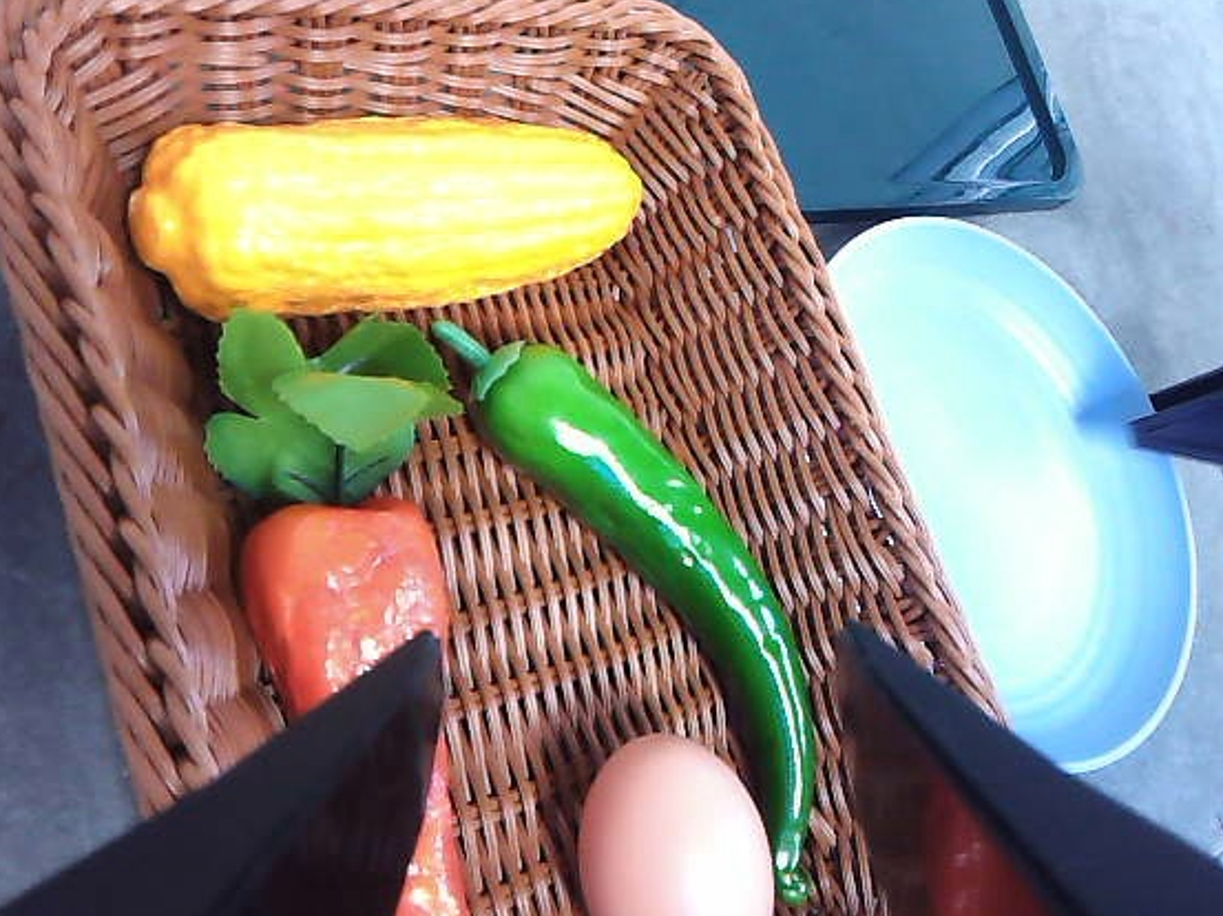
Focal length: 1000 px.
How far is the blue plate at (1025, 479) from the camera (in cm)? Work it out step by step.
Actual size ≈ 20.6 cm
Opposite edges: (936, 216), (1151, 735)
Size in the image = √((1151 - 936)² + (735 - 216)²) = 562 px
Distance from the camera = focal length × actual size / size in the image = 1000 × 20.6 / 562 = 36.7 cm
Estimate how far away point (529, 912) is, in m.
0.243
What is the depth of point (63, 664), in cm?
21.8
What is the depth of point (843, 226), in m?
0.400
